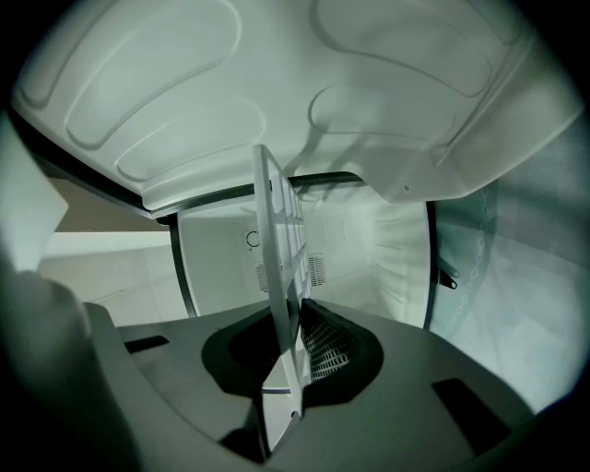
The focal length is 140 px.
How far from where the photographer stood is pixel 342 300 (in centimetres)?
40.1

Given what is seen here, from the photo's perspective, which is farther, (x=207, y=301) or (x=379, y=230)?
(x=379, y=230)

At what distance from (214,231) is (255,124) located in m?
0.24

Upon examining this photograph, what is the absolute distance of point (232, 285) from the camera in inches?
12.42

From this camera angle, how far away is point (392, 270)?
0.30m

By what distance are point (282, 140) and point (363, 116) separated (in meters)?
0.06

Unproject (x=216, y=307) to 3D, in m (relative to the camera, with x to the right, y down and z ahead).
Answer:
(-0.158, 0.146, 0.233)

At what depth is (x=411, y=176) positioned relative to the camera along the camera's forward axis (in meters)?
0.10

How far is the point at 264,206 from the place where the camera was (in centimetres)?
7.9

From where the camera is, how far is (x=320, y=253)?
393 mm

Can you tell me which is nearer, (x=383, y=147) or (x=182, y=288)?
(x=383, y=147)

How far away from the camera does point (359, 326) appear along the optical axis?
2.44 inches

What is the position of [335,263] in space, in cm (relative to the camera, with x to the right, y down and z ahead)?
(11.2, 8.7, 39.5)

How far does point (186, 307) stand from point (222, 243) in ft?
0.50

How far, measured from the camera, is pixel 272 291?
0.08m

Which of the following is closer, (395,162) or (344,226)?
(395,162)

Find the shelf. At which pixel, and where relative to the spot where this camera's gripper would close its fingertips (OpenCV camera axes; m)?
[276,276], offset (-0.005, -0.028, -0.027)

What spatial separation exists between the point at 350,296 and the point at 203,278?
0.40 meters
